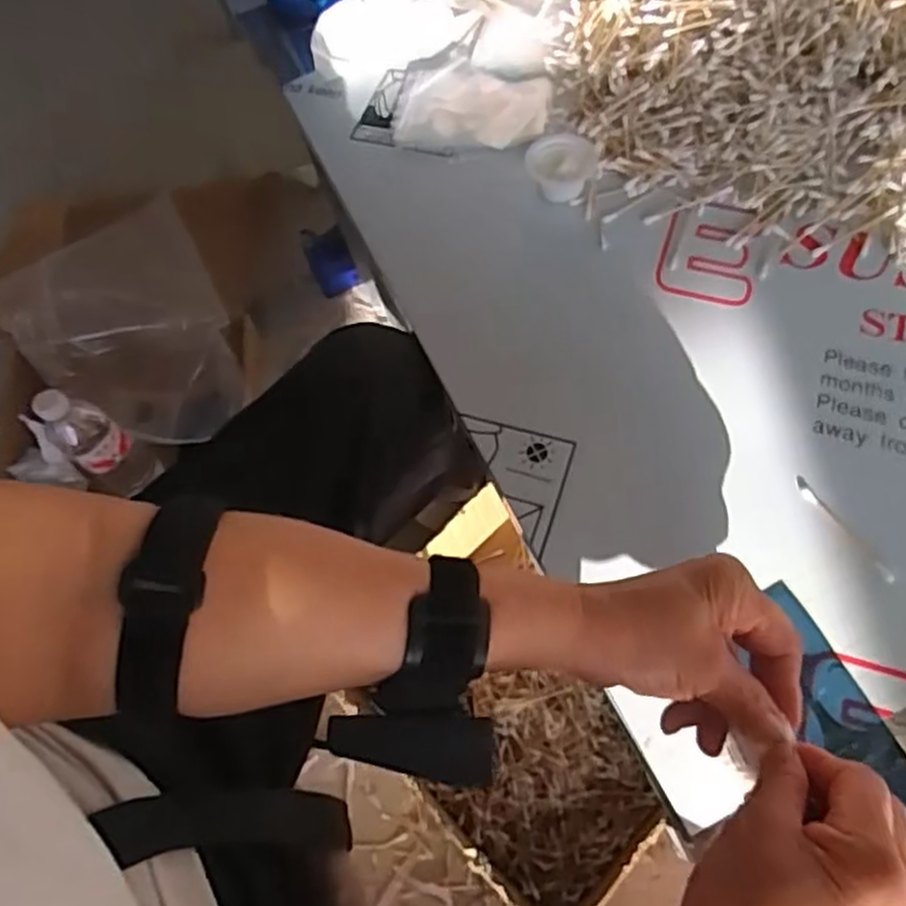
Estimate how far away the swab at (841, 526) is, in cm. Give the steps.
Opposite edges: (796, 481), (894, 581)
Real size ≈ 8.7 cm
Size in the image = √((894 - 796)² + (581 - 481)²) = 140 px
Focal length ≈ 750 px
Depth = focal length · real size / size in the image = 750 · 8.7 / 140 = 46.6 cm
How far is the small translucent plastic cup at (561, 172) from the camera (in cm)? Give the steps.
Opposite edges: (524, 164), (597, 164)
Real size ≈ 5.8 cm
Size in the image = 597 - 524 = 73 px
Depth = focal length · real size / size in the image = 750 · 5.8 / 73 = 59.6 cm
